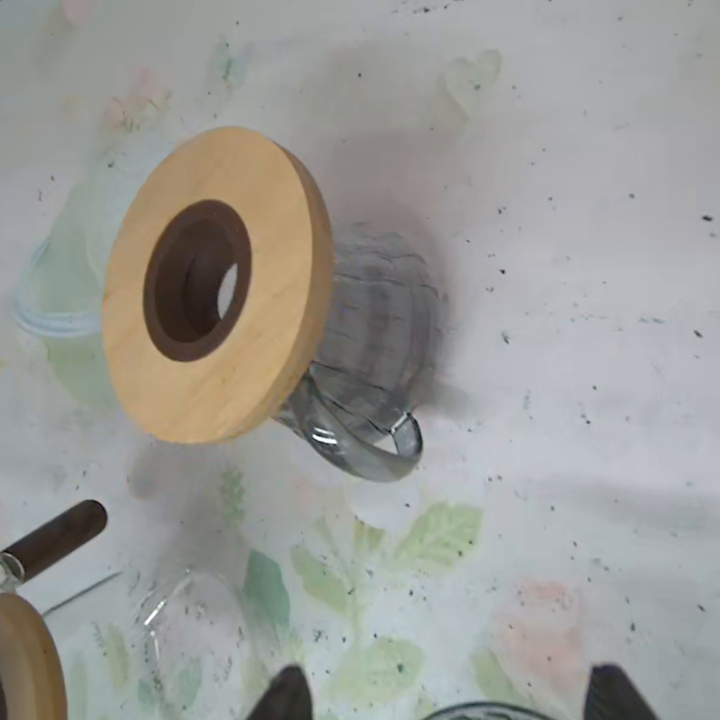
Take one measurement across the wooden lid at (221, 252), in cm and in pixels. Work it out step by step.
Actual span ≈ 11.7 cm
Edge pixels: (202, 442), (234, 127)
Span in pixels = √((234 - 202)² + (442 - 127)²) = 317 px
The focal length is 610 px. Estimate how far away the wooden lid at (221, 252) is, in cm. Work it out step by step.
Distance = focal length · actual span / span in pixels = 610 · 11.7 / 317 = 22.5 cm
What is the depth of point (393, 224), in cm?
33.5
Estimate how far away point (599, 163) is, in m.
0.282
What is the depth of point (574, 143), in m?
0.290
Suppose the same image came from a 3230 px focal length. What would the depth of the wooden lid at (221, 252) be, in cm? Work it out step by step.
Distance = focal length · actual span / span in pixels = 3230 · 11.7 / 317 = 119.2 cm
